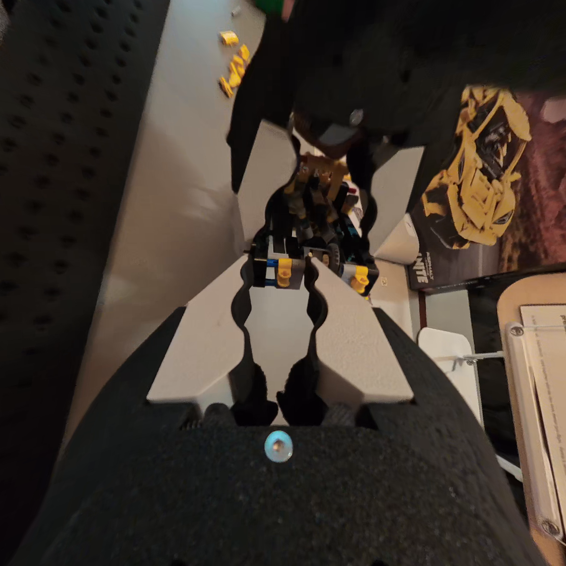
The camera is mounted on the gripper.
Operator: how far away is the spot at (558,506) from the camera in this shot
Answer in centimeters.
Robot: Approximately 24.1 cm
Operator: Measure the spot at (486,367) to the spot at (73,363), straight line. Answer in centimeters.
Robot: Approximately 243.1 cm
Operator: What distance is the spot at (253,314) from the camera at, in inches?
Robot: Approximately 10.9 in
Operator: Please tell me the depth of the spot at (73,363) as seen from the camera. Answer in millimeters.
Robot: Approximately 186 mm
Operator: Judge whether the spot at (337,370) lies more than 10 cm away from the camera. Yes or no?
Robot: No
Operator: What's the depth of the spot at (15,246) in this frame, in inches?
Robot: Approximately 6.8 in
